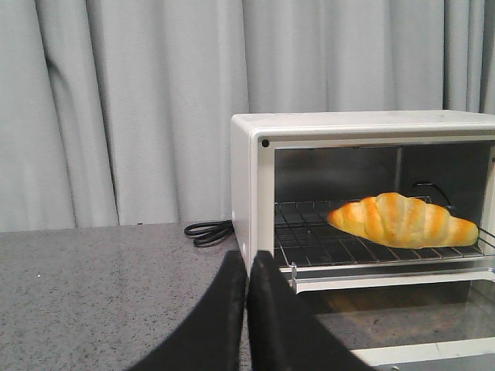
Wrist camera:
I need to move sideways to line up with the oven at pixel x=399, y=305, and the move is 176mm to the right.
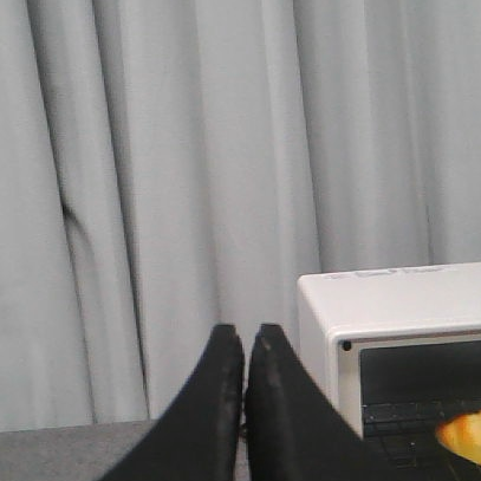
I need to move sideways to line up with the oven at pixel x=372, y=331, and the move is 105mm to the right.
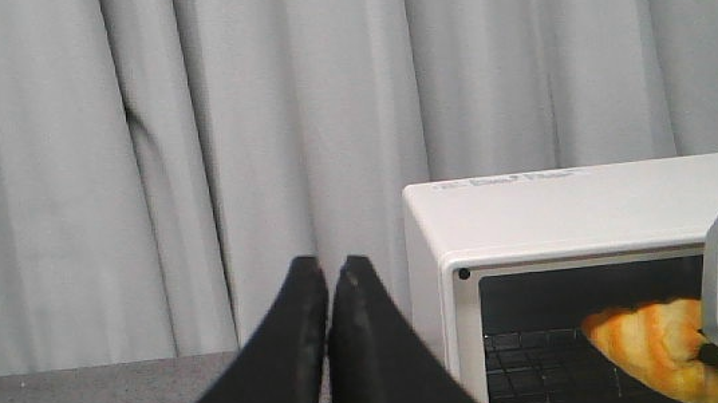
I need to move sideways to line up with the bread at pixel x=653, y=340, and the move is 217mm to the right.
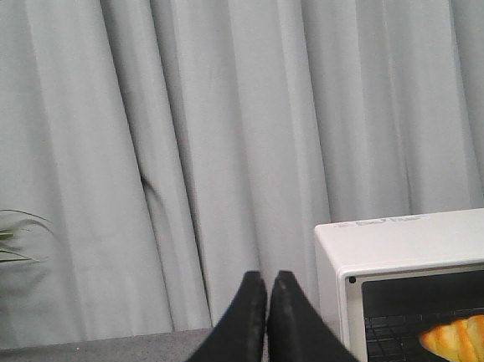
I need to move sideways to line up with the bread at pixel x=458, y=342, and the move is 213mm to the right.
